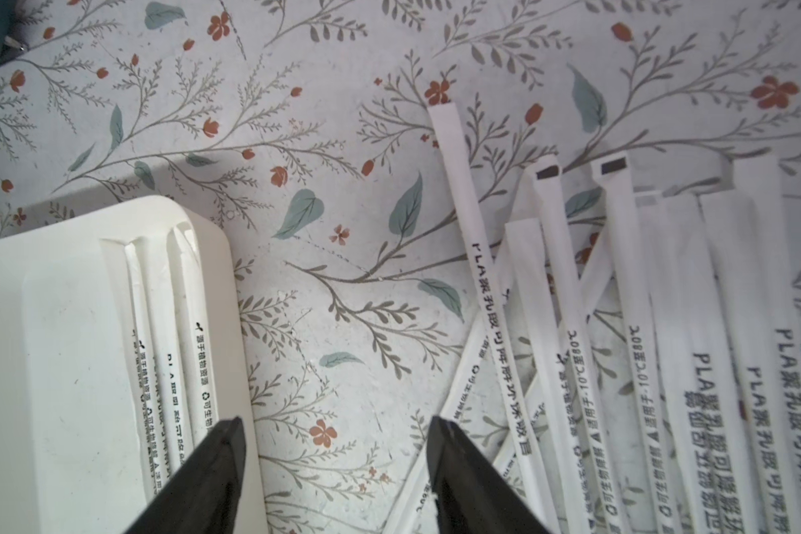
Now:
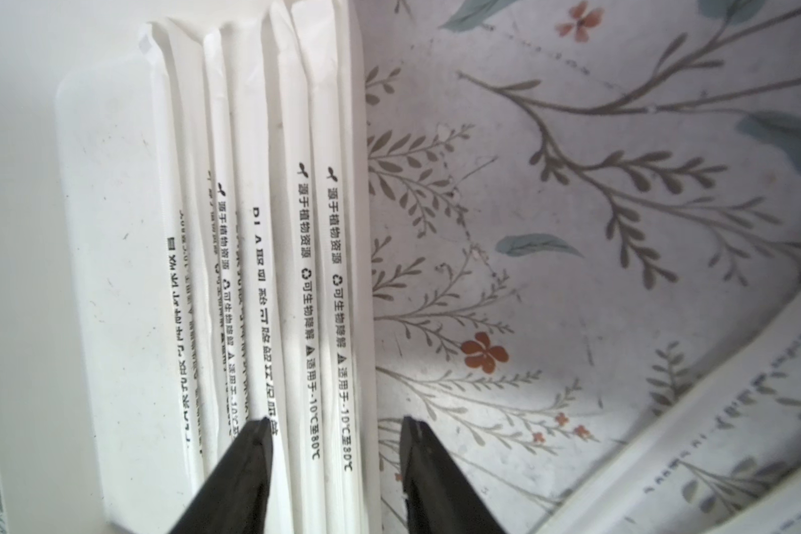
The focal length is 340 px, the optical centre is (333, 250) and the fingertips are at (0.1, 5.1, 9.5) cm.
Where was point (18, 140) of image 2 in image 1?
out of view
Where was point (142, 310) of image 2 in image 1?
[89, 439]
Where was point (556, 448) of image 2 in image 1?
[373, 493]
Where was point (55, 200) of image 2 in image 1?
[20, 360]
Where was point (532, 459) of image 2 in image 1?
[362, 504]
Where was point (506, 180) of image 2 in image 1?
[318, 321]
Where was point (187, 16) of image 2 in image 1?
[119, 235]
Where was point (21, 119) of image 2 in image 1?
out of view
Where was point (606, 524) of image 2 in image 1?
out of view
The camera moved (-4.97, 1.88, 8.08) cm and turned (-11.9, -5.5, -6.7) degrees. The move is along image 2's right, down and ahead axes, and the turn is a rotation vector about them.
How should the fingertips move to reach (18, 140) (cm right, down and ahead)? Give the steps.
Same point in image 1: out of view, so can't triangulate
Depth: about 16.0 cm
Right of the camera: about -14.9 cm
Down from the camera: about -4.9 cm
From the fingertips = (right, down, depth) - fingertips = (-14.9, -4.9, 16.0) - (0.1, 5.1, 9.5) = (-15.0, -10.0, 6.5) cm
Between the fingers? no
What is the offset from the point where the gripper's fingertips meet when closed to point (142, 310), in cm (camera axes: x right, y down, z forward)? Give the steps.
Same point in image 1: (89, 439)
Lens distortion: small, but non-square pixels can throw off triangulation
Depth: about 17.2 cm
Right of the camera: about -9.7 cm
Down from the camera: about 2.8 cm
From the fingertips = (right, down, depth) - fingertips = (-9.7, 2.8, 17.2) - (0.1, 5.1, 9.5) = (-9.8, -2.3, 7.7) cm
Between the fingers? no
